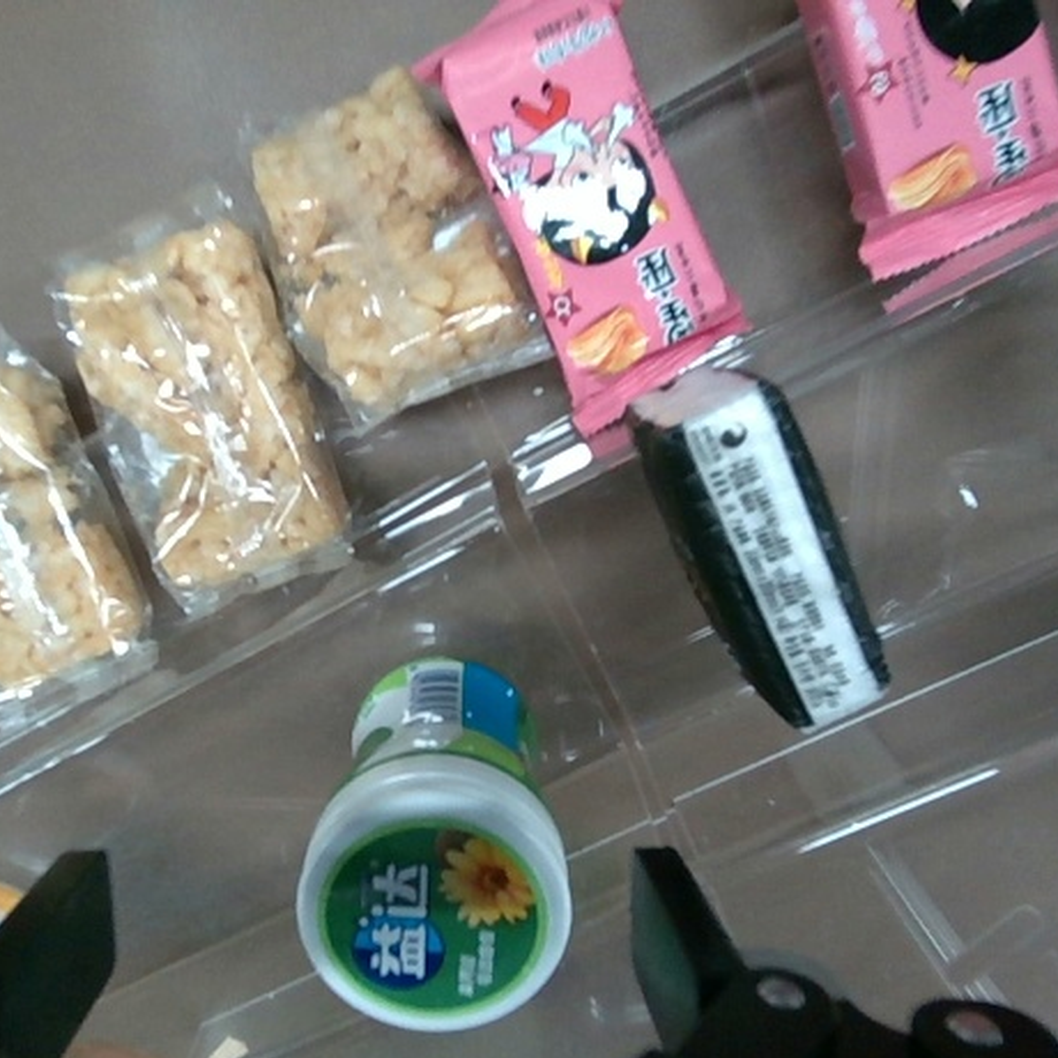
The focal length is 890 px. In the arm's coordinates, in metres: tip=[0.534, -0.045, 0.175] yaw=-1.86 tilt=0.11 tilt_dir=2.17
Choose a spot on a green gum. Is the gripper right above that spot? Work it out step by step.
Green gum: pixel (435, 882)
Going straight down, the gripper lands at: (394, 799)
Offset right in the picture ≈ 0.008 m
Offset up in the picture ≈ -0.015 m
Picture right, in the arm's axes = (cos(yaw), sin(yaw)) = (cos(-1.86), sin(-1.86)) = (-0.285, -0.958)
Picture up, in the arm's axes = (-sin(yaw), cos(yaw)) = (0.958, -0.285)
Move = offset right × picture right + offset up × picture up = 0.008 × (-0.285, -0.958) + (-0.015) × (0.958, -0.285) = (-0.017, -0.003) m
Target = tip + move = (0.534, -0.045) + (-0.017, -0.003) = (0.517, -0.048) m
Distance to move = √((-0.017)² + (-0.003)²) = 0.017 m
Lined up (within 0.02 m)? 0.017 < 0.02, so yes
